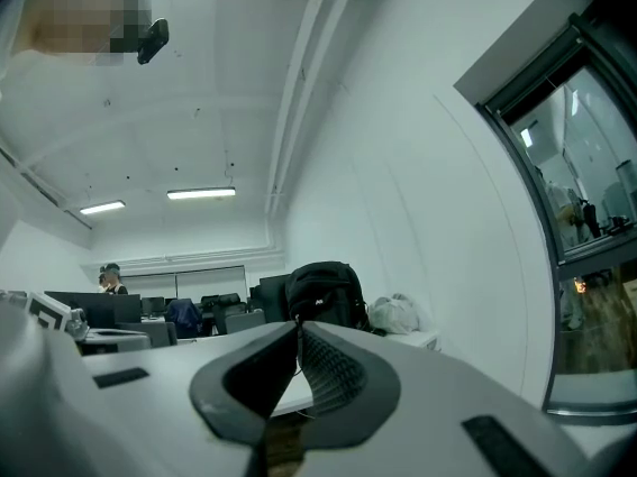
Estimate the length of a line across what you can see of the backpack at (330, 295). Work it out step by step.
Physical size ≈ 30.5 cm
Edge pixels: (285, 295), (361, 295)
Size in pixels = 361 - 285 = 76 px
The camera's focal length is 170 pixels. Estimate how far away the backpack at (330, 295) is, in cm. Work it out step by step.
Distance = focal length * physical size / size in pixels = 170 * 30.5 / 76 = 68.2 cm
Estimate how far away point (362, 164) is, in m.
1.20
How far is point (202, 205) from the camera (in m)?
3.49
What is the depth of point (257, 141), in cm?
244.7
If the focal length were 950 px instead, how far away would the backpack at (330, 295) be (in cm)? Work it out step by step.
Distance = focal length * physical size / size in pixels = 950 * 30.5 / 76 = 381.2 cm
